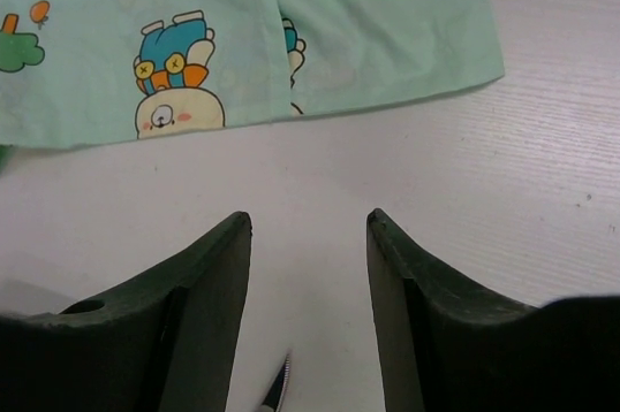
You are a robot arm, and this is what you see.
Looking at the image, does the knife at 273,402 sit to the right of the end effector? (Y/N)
N.
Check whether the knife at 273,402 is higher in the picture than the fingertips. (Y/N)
N.
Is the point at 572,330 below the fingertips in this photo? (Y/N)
Y.
